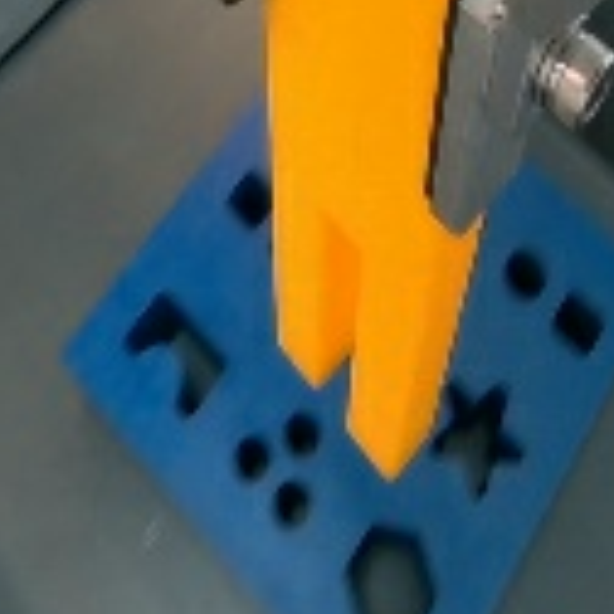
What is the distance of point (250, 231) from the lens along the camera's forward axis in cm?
42.2

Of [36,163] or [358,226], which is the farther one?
[36,163]

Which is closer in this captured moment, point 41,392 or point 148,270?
point 148,270

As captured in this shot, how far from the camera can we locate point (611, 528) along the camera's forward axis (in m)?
0.417

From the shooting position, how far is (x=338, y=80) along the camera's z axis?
0.501 feet

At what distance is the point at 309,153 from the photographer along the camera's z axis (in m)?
0.177

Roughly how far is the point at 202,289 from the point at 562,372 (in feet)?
0.629

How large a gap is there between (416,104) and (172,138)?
1.252 feet

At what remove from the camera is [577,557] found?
41.4cm

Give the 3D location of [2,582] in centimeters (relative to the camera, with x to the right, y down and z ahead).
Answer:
(-16.6, 11.2, 42.8)

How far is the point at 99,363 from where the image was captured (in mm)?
406

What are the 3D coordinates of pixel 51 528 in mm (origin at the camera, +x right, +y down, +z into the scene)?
(-142, 92, 434)

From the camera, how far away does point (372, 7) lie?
13.3cm

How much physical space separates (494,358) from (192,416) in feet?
0.543

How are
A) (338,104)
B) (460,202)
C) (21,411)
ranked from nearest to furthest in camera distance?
1. (460,202)
2. (338,104)
3. (21,411)

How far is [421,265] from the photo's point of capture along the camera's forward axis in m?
0.165

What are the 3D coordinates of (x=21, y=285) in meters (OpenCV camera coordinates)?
(-0.177, -0.011, 0.476)

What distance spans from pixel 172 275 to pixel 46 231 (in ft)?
0.383

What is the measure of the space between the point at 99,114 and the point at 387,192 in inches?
15.30

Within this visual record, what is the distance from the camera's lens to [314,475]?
1.259 ft

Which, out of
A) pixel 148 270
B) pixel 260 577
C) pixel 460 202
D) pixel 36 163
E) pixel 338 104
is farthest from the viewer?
pixel 36 163

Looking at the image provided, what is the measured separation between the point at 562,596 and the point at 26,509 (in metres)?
0.295
